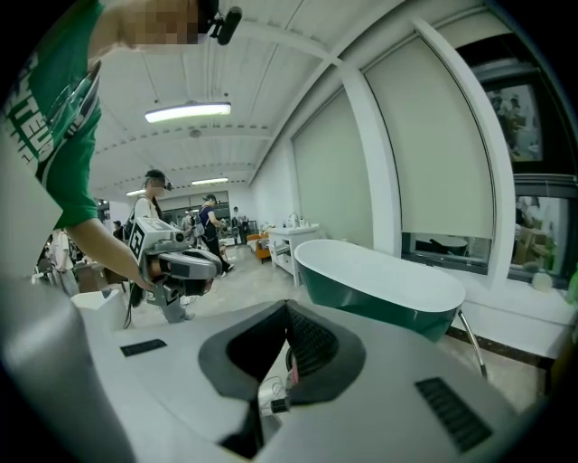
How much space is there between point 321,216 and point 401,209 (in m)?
1.145

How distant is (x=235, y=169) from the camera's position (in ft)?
12.638

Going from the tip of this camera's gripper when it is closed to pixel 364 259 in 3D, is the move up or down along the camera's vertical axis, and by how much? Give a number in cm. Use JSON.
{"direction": "down", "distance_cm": 16.0}

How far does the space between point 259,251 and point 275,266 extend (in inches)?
19.30

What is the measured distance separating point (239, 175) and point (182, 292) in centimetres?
479.8

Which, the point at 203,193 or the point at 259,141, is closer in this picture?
the point at 259,141

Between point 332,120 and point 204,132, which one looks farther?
point 204,132

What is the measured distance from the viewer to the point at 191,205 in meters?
4.176

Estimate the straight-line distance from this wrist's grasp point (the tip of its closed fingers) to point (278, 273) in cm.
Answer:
227.3

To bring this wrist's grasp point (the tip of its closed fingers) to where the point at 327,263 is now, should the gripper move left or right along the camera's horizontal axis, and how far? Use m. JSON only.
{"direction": "right", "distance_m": 0.364}

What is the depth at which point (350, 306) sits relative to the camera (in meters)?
0.679

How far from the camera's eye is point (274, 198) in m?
3.256

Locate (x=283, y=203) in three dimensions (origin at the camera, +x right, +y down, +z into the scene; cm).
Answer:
(-13.5, -65.1, 284.7)

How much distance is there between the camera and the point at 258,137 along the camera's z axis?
7.690 ft

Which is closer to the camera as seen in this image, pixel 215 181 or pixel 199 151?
pixel 199 151

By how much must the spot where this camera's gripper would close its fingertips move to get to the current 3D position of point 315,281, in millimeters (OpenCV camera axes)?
(179, 256, 763)

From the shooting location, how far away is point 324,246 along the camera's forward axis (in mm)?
1351

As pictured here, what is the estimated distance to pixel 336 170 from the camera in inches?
63.16

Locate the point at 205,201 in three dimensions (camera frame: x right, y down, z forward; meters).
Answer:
(-1.481, -0.592, 2.165)

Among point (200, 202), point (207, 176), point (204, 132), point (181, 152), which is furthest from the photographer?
point (200, 202)

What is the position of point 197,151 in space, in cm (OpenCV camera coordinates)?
(-215.4, -194.8, 256.3)

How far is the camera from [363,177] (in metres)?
1.288

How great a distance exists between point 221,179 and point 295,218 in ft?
10.259

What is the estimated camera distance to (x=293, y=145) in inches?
93.49

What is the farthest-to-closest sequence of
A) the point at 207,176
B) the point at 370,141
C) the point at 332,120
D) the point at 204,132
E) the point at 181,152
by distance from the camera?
the point at 207,176, the point at 181,152, the point at 204,132, the point at 332,120, the point at 370,141

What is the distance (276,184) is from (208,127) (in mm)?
1797

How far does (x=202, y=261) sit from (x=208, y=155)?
3931 millimetres
